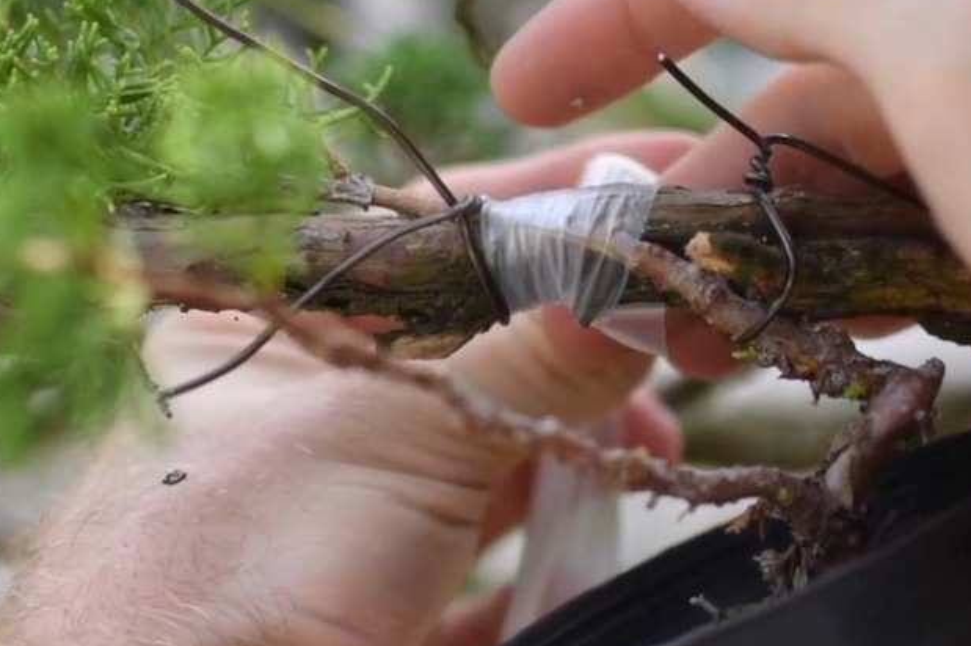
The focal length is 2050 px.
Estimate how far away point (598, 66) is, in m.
0.467
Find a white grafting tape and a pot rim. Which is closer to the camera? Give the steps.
White grafting tape: pixel (565, 246), depth ≈ 38.8 cm
Pot rim: pixel (816, 591), depth ≈ 34.8 cm
Depths: 34.8 < 38.8
Closer to the camera: pot rim
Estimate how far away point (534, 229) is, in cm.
38.7
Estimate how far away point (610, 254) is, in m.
0.387
